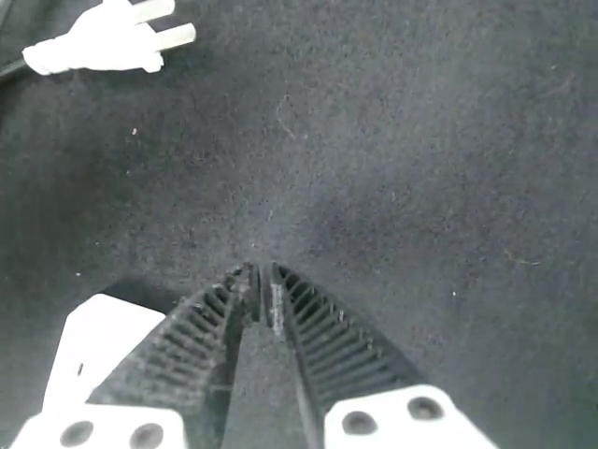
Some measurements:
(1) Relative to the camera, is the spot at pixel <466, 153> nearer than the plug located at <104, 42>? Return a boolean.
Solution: false
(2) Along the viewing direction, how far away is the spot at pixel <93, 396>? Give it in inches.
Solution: 3.1 inches
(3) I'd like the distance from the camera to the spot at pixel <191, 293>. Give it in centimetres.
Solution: 15.4 centimetres
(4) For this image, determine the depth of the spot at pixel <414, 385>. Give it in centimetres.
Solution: 8.2 centimetres
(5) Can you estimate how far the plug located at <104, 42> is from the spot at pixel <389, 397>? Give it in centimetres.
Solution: 12.1 centimetres
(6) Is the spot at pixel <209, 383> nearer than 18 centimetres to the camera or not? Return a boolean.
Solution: true
